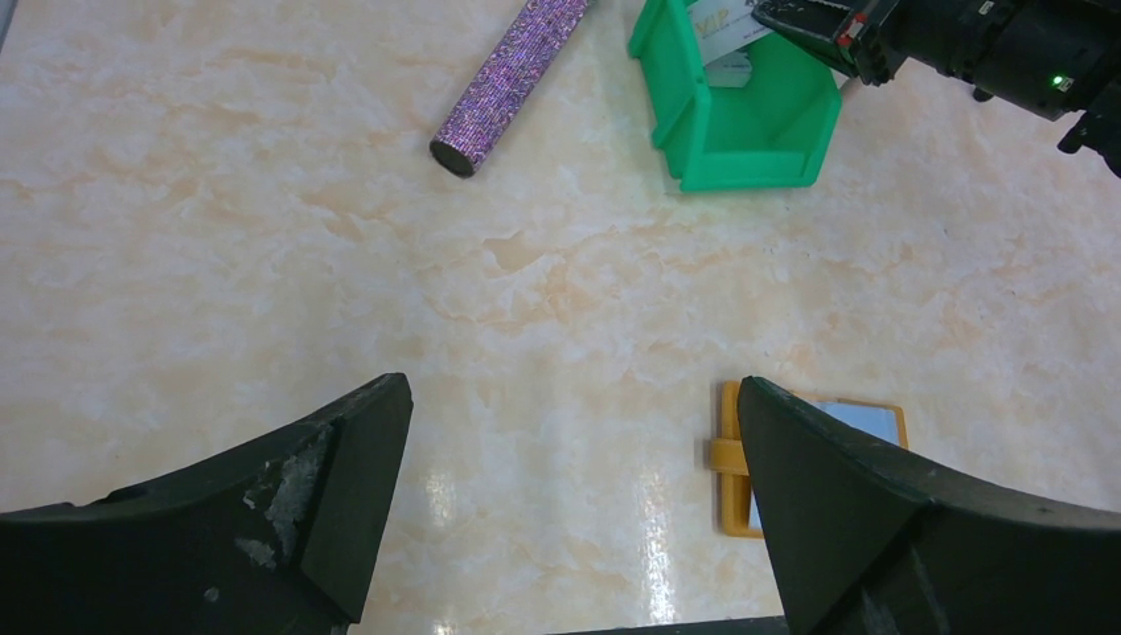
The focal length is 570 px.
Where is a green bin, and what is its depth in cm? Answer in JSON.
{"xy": [740, 138], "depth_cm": 48.6}
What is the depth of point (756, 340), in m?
0.430
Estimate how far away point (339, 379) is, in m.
0.347
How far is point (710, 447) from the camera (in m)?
0.393
